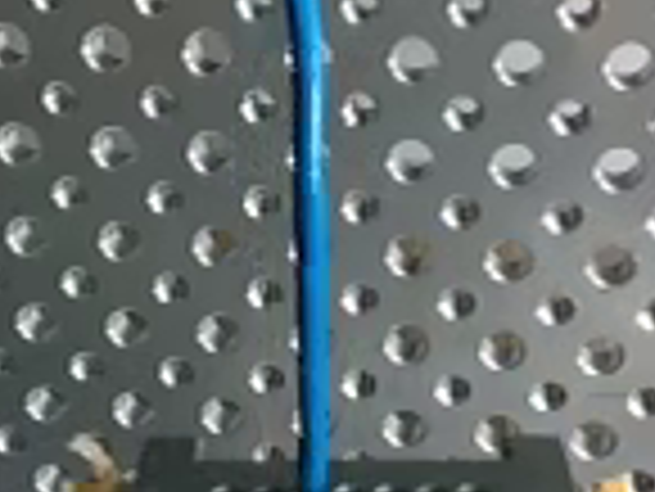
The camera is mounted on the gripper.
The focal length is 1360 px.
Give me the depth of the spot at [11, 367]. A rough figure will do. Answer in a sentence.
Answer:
It's roughly 301 mm from the lens.
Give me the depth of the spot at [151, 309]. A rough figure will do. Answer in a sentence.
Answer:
It's roughly 288 mm from the lens.
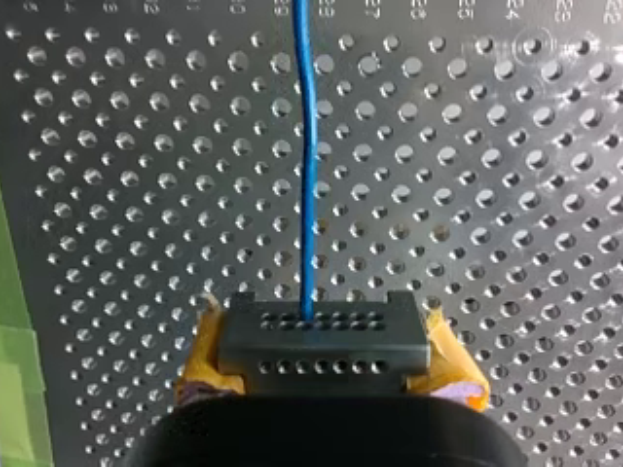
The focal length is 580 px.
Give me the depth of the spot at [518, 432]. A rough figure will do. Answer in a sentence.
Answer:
It's roughly 335 mm from the lens.
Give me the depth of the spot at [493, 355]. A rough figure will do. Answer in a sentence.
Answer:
It's roughly 317 mm from the lens.
